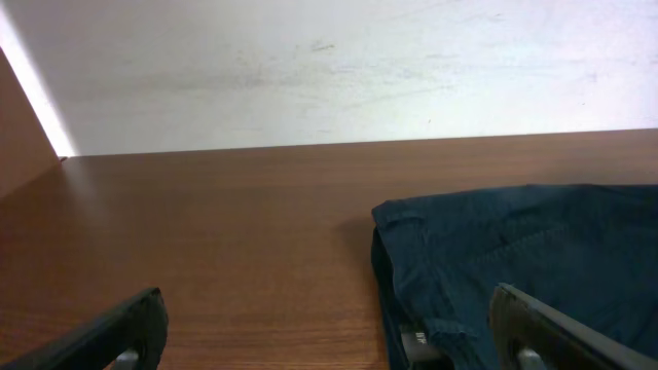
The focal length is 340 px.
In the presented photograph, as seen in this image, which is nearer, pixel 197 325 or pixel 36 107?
pixel 197 325

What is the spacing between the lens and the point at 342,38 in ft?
1.770

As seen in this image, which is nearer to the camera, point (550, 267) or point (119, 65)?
point (550, 267)

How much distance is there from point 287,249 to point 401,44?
0.380 meters

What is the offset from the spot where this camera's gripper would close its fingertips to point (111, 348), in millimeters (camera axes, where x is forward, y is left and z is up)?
(-23, 47, -2)

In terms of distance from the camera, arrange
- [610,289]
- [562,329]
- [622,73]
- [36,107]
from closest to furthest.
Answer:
1. [562,329]
2. [610,289]
3. [622,73]
4. [36,107]

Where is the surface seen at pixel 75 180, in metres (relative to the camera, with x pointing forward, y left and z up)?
(0.569, 0.439, 0.010)

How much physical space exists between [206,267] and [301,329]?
13.8 centimetres

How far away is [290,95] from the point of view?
58.8 cm

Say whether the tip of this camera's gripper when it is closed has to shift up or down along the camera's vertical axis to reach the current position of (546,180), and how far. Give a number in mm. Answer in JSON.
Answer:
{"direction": "up", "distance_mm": 42}

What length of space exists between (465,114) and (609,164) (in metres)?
0.224

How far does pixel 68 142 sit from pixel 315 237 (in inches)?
22.72

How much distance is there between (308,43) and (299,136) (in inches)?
6.40

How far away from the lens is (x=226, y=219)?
437mm

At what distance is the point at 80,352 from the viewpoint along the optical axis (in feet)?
0.210

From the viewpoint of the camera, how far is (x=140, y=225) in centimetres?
43.9

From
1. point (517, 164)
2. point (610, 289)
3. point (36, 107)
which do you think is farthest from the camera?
point (36, 107)

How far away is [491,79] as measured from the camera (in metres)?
0.563

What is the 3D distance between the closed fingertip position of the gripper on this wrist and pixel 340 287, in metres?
0.238

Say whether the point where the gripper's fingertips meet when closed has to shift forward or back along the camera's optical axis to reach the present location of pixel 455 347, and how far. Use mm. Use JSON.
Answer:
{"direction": "forward", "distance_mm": 159}

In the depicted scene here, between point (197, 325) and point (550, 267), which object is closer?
point (197, 325)

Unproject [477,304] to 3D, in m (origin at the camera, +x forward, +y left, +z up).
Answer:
(0.289, -0.128, -0.104)

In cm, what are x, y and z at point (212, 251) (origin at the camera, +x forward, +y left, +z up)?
(38.5, 13.6, -7.5)

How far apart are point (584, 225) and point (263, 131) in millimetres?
500

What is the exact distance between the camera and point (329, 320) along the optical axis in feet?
0.962

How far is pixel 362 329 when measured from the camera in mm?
283

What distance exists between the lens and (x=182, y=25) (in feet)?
1.770
